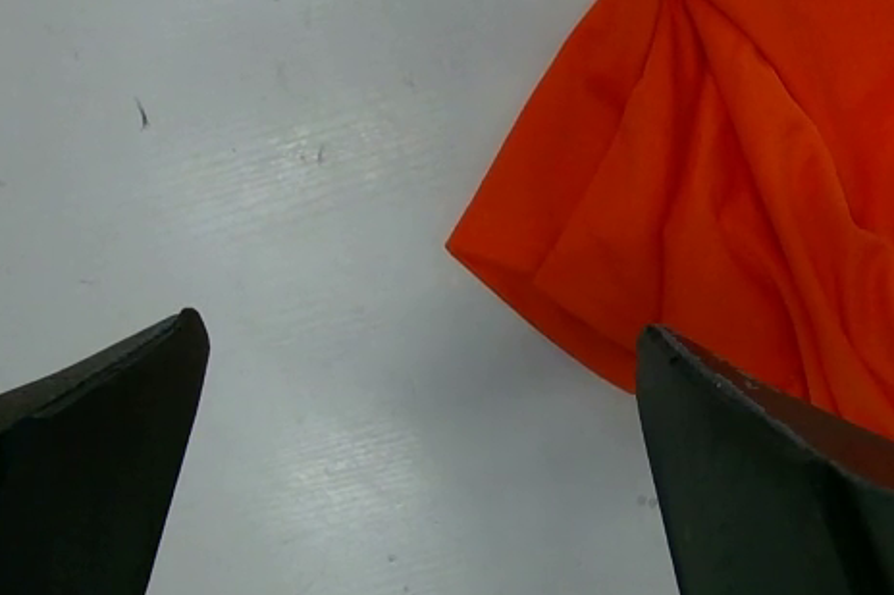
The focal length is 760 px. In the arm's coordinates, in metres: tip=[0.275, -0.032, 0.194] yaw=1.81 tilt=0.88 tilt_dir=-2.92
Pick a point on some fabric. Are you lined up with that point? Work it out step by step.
Fabric: pixel (787, 155)
Going straight down, the gripper lands at: (429, 288)
Error right in the picture ≈ 0.139 m
Error up in the picture ≈ 0.056 m
Picture right, in the arm's axes = (cos(yaw), sin(yaw)) = (cos(1.81), sin(1.81)) = (-0.237, 0.972)
Picture up, in the arm's axes = (-sin(yaw), cos(yaw)) = (-0.972, -0.237)
Move = error right * picture right + error up * picture up = 0.139 * (-0.237, 0.972) + 0.056 * (-0.972, -0.237) = (-0.087, 0.122) m
Target = tip + move = (0.275, -0.032) + (-0.087, 0.122) = (0.188, 0.090) m
Distance to move = sqrt((-0.087)^2 + 0.122^2) = 0.150 m
Lined up (within 0.02 m)? 0.150 >= 0.02, so no
